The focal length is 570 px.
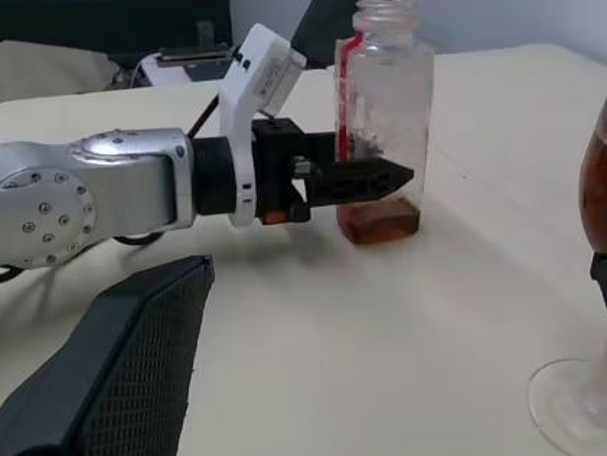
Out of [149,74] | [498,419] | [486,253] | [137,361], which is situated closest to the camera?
[137,361]

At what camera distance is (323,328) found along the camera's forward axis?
309 mm

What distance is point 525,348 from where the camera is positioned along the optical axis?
29.0 centimetres

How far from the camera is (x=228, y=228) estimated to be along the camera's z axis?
386 mm

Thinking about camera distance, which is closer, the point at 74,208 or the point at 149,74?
the point at 74,208

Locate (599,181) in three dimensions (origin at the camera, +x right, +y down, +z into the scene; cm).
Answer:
(10.2, -1.6, 18.8)

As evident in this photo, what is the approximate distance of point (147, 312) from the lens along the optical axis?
7.5 cm

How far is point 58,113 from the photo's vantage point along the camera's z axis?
0.56 metres

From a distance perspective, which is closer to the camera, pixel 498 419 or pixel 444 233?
pixel 498 419

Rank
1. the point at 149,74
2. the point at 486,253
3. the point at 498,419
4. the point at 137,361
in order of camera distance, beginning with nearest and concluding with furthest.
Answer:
the point at 137,361
the point at 498,419
the point at 486,253
the point at 149,74

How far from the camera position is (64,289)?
331 millimetres

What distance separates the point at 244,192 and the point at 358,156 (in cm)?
7.5

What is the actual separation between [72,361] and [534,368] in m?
0.26

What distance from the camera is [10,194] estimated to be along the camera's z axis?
0.883ft

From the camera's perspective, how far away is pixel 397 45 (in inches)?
12.38

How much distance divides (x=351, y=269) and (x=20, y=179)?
18.7cm

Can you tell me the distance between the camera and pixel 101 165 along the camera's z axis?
292 mm

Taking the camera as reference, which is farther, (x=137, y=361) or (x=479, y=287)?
(x=479, y=287)

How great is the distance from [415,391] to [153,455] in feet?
0.70

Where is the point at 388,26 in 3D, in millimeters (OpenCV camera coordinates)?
(47, -113, 312)

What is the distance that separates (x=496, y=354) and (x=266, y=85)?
19.0 cm

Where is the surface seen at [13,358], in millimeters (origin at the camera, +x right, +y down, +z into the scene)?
(-142, 64, 287)

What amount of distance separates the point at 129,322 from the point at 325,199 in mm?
272
